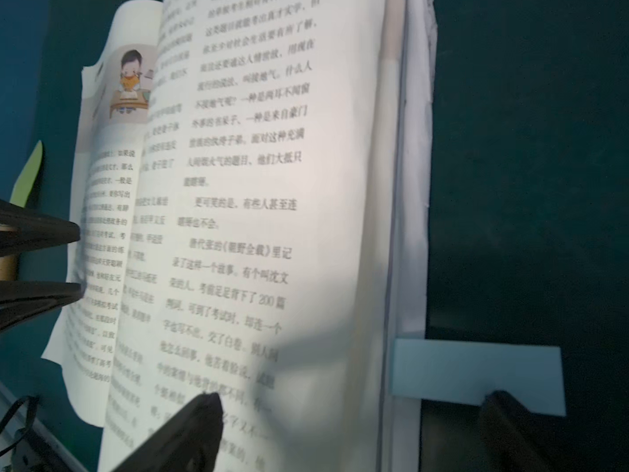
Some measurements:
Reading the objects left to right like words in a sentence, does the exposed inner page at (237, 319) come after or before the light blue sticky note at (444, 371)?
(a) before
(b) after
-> (a)
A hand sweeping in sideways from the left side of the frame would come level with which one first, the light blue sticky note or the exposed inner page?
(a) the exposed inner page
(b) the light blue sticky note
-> (a)
